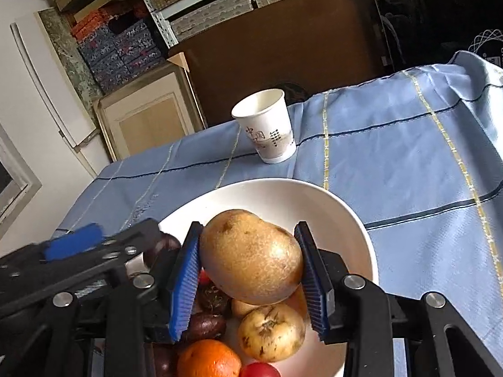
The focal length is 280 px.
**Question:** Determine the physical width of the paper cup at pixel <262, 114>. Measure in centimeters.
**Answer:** 6.0 cm, roughly.

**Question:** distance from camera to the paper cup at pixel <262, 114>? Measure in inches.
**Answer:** It's 13.2 in away.

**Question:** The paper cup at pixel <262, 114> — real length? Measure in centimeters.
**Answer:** Best guess, 10.2 cm.

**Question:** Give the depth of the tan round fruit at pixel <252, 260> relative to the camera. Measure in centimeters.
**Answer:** Close to 9.2 cm.

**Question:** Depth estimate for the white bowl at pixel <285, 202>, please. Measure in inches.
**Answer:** Looks like 11.1 in.

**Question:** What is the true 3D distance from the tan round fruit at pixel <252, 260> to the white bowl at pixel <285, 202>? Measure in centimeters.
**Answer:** Roughly 19.2 cm in a straight line.

